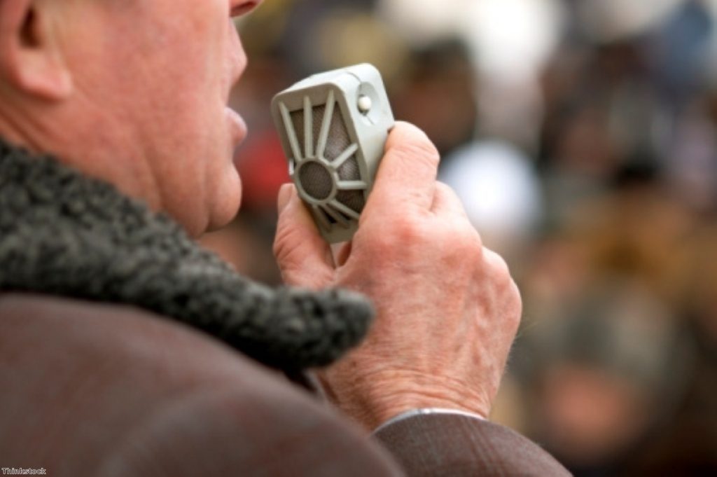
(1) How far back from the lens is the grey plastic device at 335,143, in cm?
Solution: about 98.0cm
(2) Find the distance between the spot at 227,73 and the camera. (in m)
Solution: about 0.907m
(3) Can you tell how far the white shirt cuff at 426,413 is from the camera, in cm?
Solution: about 93.4cm
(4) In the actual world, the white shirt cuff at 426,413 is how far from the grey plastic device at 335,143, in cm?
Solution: about 12.3cm
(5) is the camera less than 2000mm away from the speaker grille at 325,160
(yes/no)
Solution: yes
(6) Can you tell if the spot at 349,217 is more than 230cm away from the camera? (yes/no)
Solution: no
